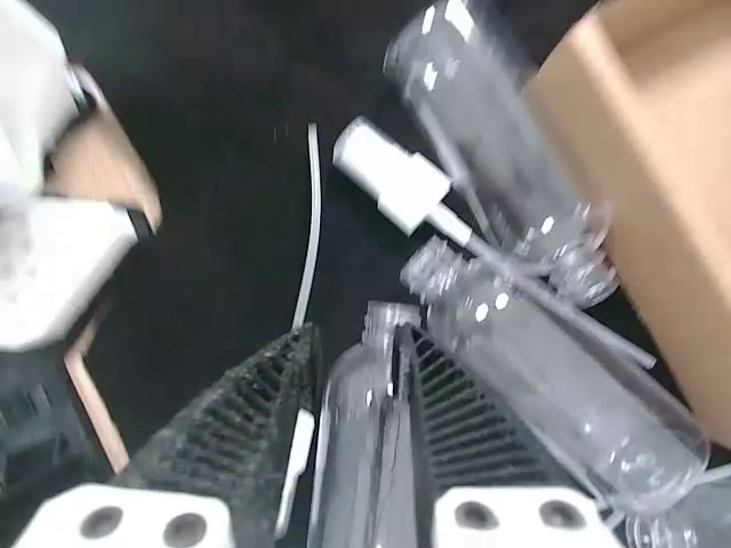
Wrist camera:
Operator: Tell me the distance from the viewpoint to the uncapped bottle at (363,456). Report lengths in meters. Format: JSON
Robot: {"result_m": 0.195}
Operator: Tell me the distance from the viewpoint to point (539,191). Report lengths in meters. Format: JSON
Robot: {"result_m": 0.179}
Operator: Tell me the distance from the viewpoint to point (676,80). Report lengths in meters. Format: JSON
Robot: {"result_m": 0.209}
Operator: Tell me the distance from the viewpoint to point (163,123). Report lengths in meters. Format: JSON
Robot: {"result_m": 0.199}
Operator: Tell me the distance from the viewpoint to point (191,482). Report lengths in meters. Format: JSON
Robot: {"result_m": 0.083}
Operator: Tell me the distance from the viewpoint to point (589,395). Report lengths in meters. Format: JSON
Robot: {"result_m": 0.179}
